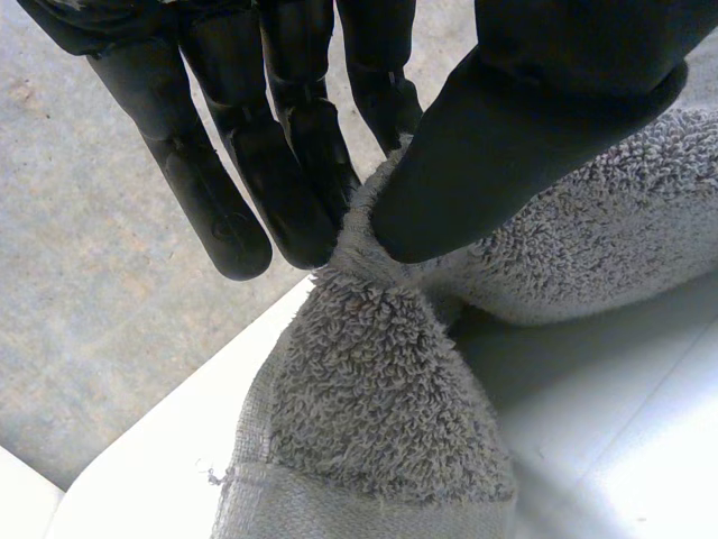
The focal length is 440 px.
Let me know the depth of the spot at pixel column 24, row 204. Around 21.5 in
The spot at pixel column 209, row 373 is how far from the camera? Around 23.9 in
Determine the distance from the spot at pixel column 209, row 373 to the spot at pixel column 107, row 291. Around 7.0 in
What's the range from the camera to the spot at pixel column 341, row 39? Around 26.1 in
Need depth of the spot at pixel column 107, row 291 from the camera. Around 23.3 in
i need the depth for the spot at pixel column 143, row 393 Around 24.7 in
